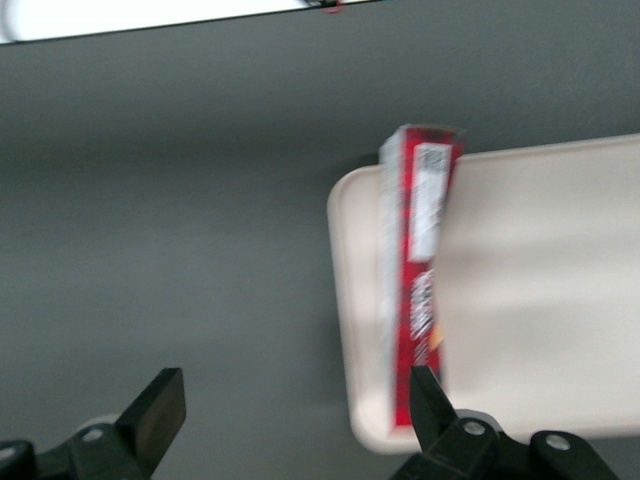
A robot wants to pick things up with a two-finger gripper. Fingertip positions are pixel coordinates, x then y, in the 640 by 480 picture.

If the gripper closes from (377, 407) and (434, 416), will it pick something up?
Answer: No

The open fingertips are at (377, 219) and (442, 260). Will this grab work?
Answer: Yes

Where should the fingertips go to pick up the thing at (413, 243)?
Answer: [[380, 287], [441, 287]]

